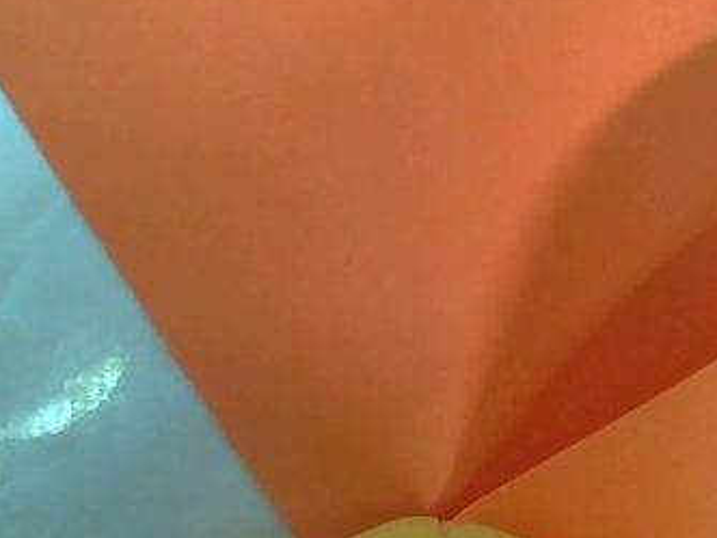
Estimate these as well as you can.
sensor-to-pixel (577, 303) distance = 10 centimeters.
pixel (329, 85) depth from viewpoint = 10 centimeters.
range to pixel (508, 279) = 10 centimeters.
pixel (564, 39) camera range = 10 centimeters.
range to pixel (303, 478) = 10 centimeters.
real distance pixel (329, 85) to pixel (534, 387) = 4 centimeters.
